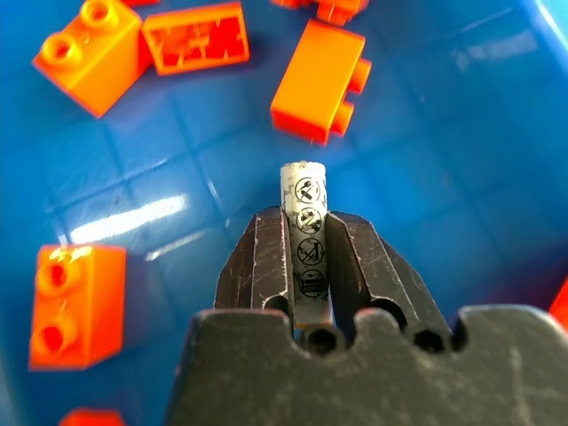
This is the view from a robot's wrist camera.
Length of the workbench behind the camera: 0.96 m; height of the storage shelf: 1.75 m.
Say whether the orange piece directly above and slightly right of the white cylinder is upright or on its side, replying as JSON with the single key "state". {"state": "on its side"}
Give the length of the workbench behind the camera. 0.96 m
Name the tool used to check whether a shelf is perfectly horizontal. A spirit level
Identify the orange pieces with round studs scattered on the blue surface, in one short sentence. They are plastic toy building bricks.
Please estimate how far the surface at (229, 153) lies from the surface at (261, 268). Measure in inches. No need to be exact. approx 2 inches
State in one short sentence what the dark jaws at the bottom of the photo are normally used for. They are used for gripping and picking up objects.
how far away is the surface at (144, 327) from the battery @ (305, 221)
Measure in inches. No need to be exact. It's about 2 inches.
